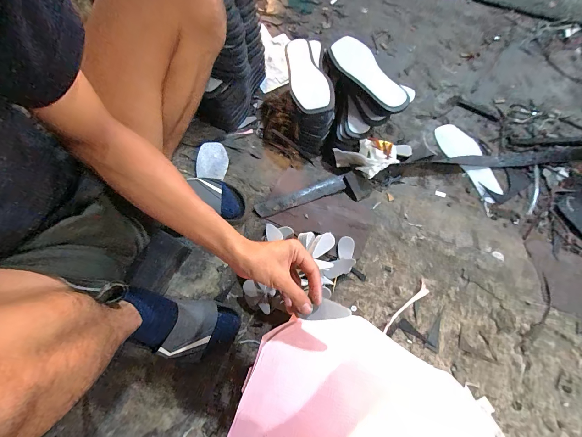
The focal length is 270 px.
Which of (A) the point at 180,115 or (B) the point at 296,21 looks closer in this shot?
(A) the point at 180,115

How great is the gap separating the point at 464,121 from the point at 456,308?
1.687 ft

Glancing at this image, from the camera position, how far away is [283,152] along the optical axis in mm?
724

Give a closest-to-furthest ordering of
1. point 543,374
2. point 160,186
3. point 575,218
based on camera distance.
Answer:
point 160,186
point 543,374
point 575,218

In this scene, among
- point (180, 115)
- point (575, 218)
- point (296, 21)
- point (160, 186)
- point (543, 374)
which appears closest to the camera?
point (160, 186)

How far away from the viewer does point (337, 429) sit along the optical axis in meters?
0.337

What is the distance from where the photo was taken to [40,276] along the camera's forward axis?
25.3 cm

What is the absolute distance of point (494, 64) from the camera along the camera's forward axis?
77.8cm

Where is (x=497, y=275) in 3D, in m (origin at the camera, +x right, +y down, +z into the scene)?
(0.418, 0.115, 0.537)

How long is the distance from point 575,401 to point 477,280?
0.789ft

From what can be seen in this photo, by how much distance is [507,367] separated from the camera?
491 mm

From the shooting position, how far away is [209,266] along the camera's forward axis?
1.878ft

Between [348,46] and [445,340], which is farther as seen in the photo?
[348,46]

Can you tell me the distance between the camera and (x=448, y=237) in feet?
1.949

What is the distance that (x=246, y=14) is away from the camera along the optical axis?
22.50 inches

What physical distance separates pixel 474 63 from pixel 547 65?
0.199 metres

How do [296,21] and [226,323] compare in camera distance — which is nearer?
[226,323]

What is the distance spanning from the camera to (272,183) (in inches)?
25.59

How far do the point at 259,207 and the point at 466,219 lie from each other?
0.491 m

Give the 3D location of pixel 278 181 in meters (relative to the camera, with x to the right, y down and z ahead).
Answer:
(-0.031, -0.091, 0.655)

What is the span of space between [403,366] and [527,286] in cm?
34.3

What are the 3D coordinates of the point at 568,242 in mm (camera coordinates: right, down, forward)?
(631, 54, 605)

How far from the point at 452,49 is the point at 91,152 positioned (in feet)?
3.281
